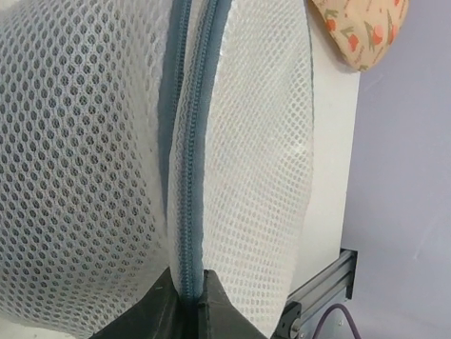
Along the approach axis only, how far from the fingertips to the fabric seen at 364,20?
15.5 inches
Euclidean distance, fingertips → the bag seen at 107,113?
2.5 inches
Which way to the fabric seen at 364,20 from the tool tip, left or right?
right
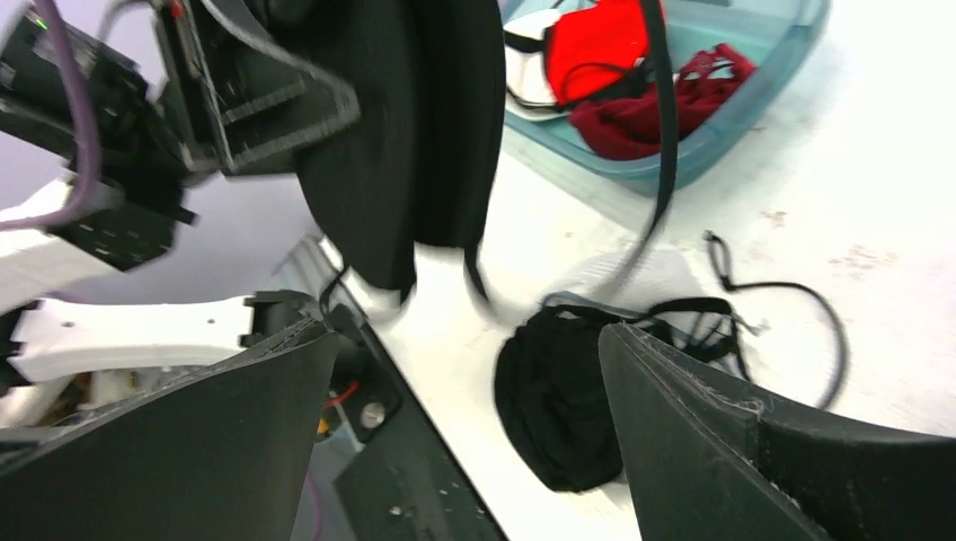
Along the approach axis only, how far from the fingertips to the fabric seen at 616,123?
11.6 inches
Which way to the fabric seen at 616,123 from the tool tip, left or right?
right
